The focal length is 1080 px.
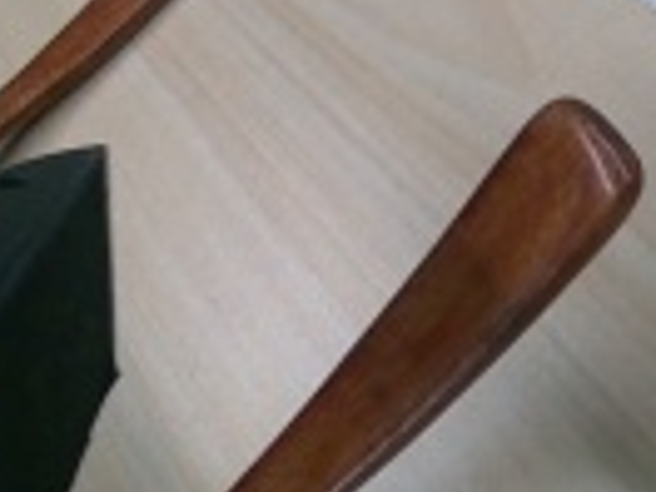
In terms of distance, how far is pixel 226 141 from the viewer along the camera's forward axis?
20.3 centimetres

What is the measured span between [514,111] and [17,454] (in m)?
0.116

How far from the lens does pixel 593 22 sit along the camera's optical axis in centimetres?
17.3

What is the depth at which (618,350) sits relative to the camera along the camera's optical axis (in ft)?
0.521

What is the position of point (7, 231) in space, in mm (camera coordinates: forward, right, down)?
(84, -25, -1)

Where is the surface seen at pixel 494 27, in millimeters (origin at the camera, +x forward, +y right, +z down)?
(182, 29, -37)

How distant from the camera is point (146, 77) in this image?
0.217 meters

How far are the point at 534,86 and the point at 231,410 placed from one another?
0.245 feet

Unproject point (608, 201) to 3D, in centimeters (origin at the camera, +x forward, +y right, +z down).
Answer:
(11.0, 2.9, -0.5)

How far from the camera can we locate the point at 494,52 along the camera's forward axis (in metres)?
0.181

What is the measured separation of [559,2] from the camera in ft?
0.581

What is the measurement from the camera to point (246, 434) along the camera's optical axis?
0.608 ft

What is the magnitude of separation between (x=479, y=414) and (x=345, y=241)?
38 millimetres

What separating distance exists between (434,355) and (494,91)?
0.068 meters

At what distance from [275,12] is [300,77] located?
0.016 metres

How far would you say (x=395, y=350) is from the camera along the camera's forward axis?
128mm

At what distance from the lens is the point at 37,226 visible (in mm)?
84
